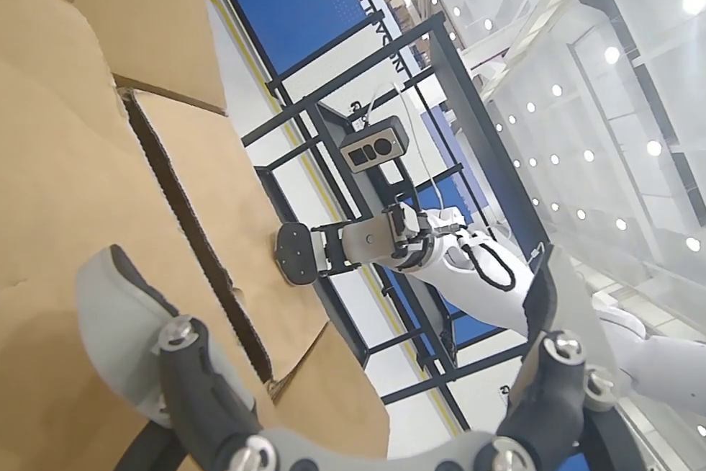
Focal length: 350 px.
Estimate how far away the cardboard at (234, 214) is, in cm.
27.8
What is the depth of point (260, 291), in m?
0.26
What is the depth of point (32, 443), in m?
0.10
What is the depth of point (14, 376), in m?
0.10
